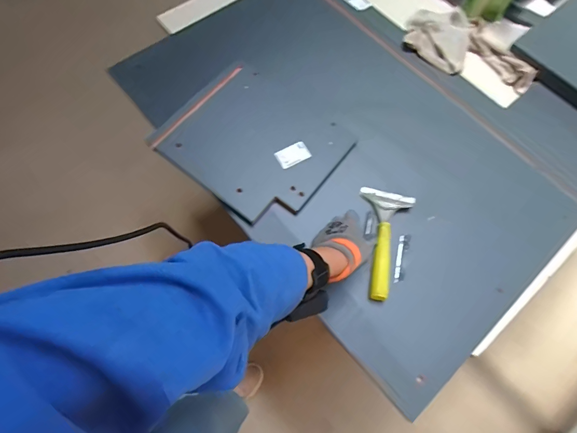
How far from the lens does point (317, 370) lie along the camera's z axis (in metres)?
1.25

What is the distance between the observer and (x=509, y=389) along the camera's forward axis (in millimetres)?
1319

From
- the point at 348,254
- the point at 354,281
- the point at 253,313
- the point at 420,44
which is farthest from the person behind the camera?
the point at 420,44

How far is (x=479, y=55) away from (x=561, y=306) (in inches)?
41.44

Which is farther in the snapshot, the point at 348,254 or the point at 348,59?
the point at 348,59

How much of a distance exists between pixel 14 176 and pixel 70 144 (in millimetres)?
274

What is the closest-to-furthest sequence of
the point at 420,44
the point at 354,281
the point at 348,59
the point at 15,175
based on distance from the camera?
the point at 354,281 < the point at 348,59 < the point at 420,44 < the point at 15,175

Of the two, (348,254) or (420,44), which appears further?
(420,44)

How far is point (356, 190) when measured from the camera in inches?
27.48

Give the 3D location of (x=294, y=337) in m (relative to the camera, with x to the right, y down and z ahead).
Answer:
(0.021, 0.430, 1.232)

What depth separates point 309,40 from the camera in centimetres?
77.9

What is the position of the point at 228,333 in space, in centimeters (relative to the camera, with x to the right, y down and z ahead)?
(-5.1, 9.8, 29.0)

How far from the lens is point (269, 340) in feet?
3.93

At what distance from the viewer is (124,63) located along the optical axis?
81.4 cm

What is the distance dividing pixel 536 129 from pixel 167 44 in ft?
2.90

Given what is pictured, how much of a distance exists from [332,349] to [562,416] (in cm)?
87.0

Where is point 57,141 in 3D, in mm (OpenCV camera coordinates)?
(-679, -219, 1022)

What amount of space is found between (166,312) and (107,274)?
0.175 ft

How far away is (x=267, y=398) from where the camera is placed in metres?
1.21

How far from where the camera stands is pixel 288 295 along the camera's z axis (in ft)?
1.26

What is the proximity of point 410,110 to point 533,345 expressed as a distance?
1179 millimetres

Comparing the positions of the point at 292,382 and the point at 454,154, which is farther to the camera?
the point at 292,382

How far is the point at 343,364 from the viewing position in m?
1.27
